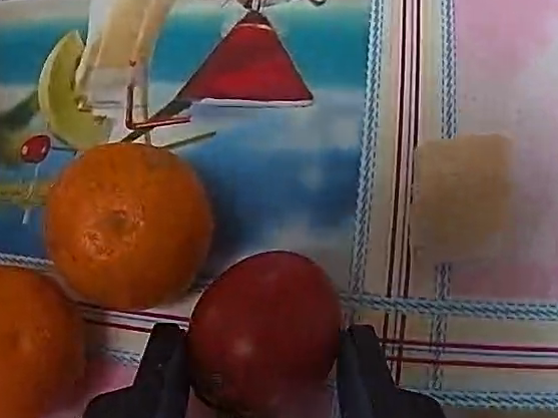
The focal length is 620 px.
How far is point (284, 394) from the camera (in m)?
0.111
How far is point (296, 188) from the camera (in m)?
0.146
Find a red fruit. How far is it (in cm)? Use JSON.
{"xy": [265, 327], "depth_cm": 10.9}
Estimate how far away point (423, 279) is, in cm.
13.3
